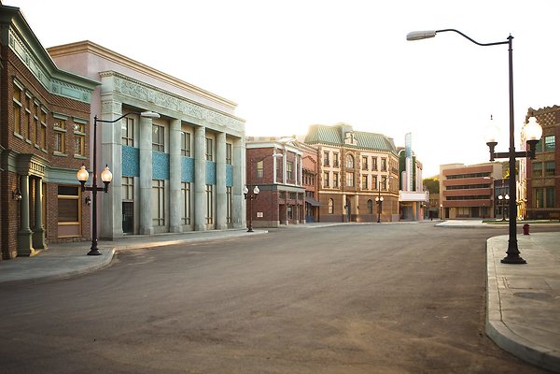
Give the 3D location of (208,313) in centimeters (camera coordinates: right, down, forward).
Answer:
(-123, 217, 868)

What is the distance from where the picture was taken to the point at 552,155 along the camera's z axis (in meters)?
59.8

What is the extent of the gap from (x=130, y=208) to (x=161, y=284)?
2357cm

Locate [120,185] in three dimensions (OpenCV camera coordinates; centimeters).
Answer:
(-1006, -9, 3195)

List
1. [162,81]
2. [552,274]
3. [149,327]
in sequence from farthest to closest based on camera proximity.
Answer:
[162,81] > [552,274] > [149,327]

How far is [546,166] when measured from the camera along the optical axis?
6062cm

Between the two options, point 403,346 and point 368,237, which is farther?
point 368,237

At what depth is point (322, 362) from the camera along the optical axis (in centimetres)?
586

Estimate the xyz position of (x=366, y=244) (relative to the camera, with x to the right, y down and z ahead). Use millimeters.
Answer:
(4330, 2879, 25359)

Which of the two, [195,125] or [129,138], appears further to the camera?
[195,125]

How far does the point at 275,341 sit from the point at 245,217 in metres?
43.1

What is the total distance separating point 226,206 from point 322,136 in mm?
34888

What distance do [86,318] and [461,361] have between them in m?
5.92

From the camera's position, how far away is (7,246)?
1830cm

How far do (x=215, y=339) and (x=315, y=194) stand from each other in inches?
2692

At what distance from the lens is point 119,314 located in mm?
8727

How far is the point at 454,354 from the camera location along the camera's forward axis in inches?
243

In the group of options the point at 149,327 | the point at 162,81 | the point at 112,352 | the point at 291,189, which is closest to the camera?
the point at 112,352

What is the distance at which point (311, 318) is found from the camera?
8.21m

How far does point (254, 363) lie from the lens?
5.84 metres

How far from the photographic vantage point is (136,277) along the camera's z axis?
14.0 metres

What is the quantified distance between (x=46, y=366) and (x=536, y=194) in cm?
6500
